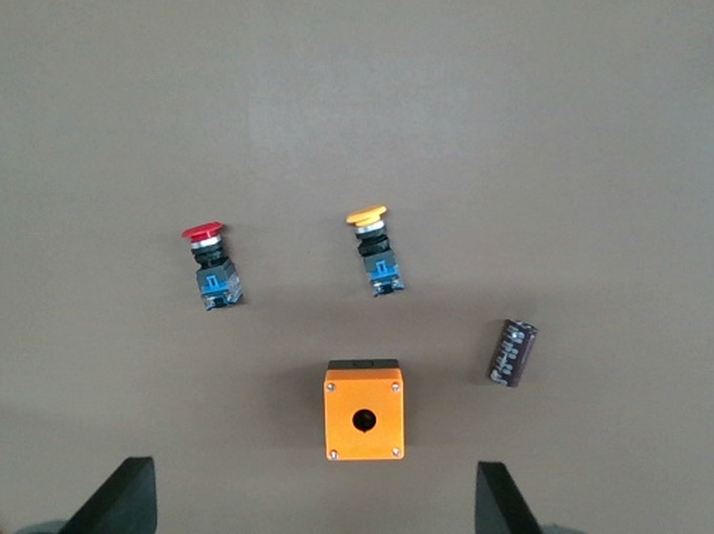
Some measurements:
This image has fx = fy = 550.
Please give distance of the table @ x=320, y=529 from the red-capped button @ x=209, y=269. (in cm)

30.6 centimetres.

How far from the orange box @ x=364, y=413 is the orange-capped button @ x=373, y=253, in cm?

15.0 centimetres.

Estimate the camera's range to the orange box @ x=364, y=413. (in cm)

51.0 centimetres.

What's the camera depth reading for the orange-capped button @ x=373, y=253, in cm?

51.3 centimetres.

